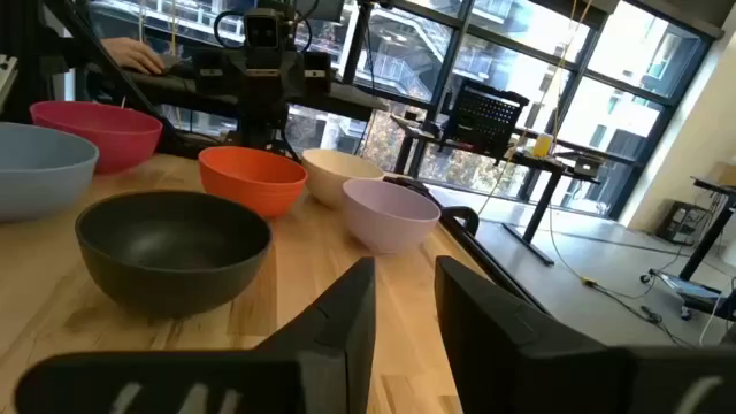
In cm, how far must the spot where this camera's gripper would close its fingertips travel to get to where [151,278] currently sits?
22.8

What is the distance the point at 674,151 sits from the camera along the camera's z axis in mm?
4515

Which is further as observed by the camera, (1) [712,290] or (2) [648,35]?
(2) [648,35]

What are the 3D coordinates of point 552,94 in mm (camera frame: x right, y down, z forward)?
(1932, -1224, 4039)

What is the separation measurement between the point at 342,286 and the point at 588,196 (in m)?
5.455

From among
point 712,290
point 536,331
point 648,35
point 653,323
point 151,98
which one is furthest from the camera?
point 648,35

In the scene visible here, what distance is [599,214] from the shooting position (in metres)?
4.988

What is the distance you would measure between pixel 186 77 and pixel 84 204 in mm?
700

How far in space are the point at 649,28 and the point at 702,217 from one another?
246.3cm

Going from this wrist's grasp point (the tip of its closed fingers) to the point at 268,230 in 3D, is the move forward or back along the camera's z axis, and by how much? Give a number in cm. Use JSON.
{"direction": "forward", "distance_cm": 24.9}

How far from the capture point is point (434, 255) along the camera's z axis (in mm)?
592

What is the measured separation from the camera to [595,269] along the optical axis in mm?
3400

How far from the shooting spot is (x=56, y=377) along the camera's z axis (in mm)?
35

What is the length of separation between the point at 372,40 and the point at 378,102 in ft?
7.890

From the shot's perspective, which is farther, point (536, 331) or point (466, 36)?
point (466, 36)

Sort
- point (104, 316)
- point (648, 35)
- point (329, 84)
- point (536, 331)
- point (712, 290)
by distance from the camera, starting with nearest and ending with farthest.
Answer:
point (536, 331) < point (104, 316) < point (329, 84) < point (712, 290) < point (648, 35)

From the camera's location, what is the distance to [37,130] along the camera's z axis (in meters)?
0.437

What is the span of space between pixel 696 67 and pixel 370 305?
19.482ft

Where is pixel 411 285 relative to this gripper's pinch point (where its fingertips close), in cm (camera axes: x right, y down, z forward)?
(3.7, 8.4, 38.0)

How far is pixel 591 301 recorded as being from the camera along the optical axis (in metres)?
2.783

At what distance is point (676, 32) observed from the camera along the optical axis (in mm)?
4149

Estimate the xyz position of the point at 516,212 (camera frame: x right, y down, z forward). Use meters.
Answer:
(1.618, 0.054, 4.248)

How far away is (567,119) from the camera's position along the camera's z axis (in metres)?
4.254

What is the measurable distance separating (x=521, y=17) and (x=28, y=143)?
4069 millimetres

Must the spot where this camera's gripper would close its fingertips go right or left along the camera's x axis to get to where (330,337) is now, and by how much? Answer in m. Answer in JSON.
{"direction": "left", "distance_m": 0.018}

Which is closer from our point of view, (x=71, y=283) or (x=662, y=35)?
(x=71, y=283)

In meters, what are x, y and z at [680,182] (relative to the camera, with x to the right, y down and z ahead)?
(3.883, -0.320, 4.701)
